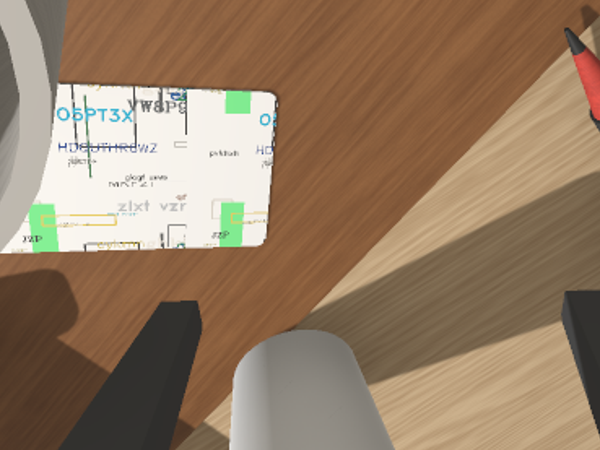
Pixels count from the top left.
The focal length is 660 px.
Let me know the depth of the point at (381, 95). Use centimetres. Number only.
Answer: 19.2
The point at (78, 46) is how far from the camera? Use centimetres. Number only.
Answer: 17.2
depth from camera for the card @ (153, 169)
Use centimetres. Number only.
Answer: 19.5
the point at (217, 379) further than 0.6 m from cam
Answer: No
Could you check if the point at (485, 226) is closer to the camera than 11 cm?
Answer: No
